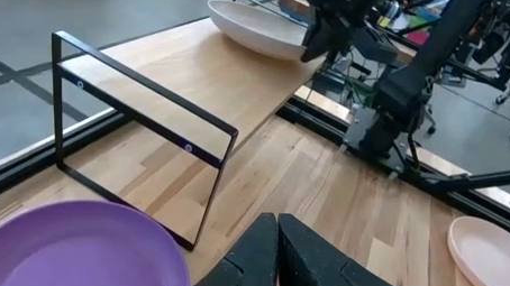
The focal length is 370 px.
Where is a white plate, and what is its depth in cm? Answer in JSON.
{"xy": [258, 35], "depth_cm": 47.3}
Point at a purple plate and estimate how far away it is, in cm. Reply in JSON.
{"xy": [83, 249], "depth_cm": 37.5}
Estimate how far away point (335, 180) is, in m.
0.629
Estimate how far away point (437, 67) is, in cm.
59.6
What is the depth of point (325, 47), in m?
0.479
